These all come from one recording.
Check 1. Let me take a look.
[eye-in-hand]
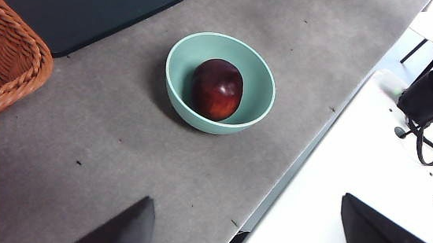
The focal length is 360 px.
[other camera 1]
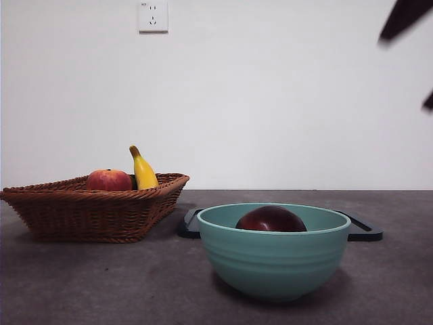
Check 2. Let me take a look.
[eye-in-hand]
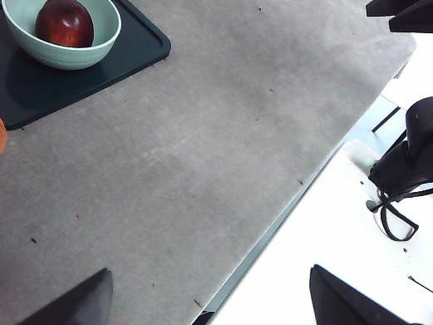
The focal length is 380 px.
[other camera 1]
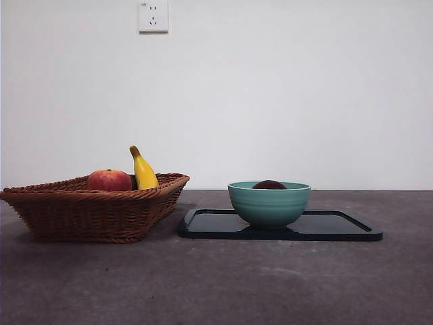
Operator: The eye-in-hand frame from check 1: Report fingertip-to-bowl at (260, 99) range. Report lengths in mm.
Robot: 291
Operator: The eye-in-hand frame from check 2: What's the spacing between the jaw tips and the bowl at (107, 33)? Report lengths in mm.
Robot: 406
